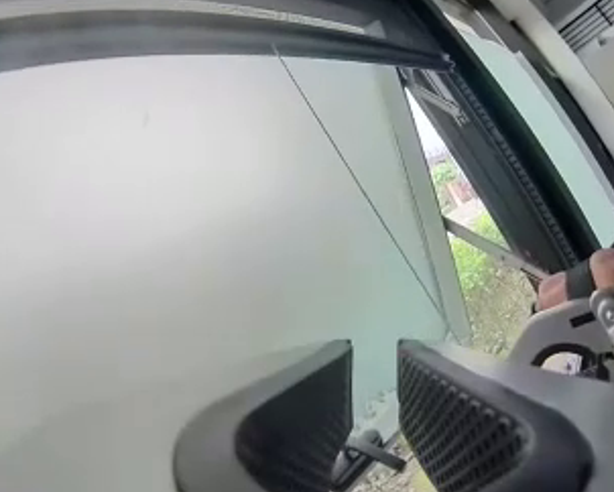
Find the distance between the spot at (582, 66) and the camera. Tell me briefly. Maybe 1.720 m.
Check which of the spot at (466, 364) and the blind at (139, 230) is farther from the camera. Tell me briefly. The blind at (139, 230), I'd say.
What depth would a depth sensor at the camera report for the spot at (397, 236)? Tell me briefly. Estimated at 0.593 m.
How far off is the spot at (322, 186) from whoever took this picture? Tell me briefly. Estimated at 0.492 m.
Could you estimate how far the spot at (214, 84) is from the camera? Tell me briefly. Approximately 0.386 m.
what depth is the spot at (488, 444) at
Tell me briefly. About 0.064 m.
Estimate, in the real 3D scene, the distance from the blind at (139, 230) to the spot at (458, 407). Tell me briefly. 0.356 m or so.
